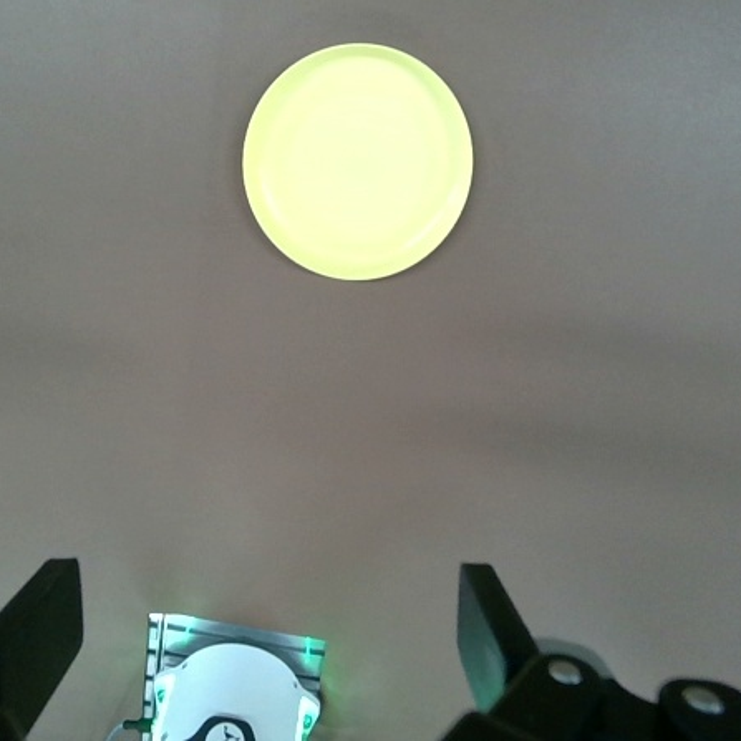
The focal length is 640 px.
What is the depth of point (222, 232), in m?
0.56
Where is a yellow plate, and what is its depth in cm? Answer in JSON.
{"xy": [357, 161], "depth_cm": 52.8}
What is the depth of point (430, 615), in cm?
67.3
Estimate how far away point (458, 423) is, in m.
0.60
